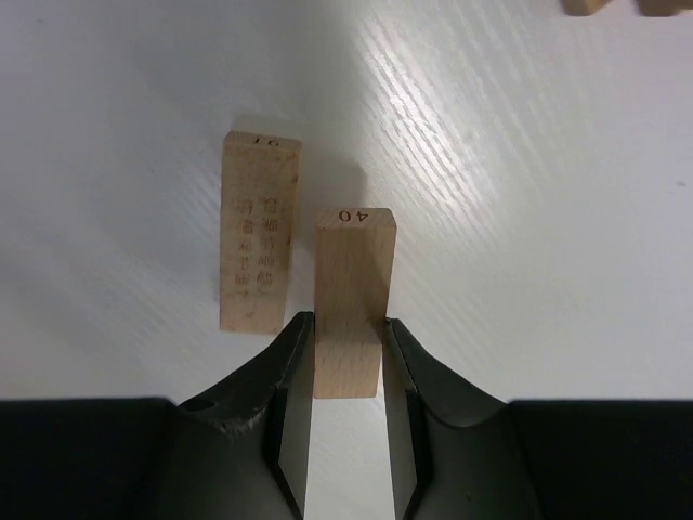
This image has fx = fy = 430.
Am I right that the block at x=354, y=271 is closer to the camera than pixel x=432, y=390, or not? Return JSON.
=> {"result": false}
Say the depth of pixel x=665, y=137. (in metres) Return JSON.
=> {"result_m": 0.156}
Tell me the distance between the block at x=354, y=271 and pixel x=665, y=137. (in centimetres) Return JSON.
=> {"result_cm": 12.7}
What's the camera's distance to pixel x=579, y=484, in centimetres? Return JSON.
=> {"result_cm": 3.0}
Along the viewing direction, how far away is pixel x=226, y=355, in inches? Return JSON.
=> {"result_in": 7.5}
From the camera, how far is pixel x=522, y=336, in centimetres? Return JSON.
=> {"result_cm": 19.9}
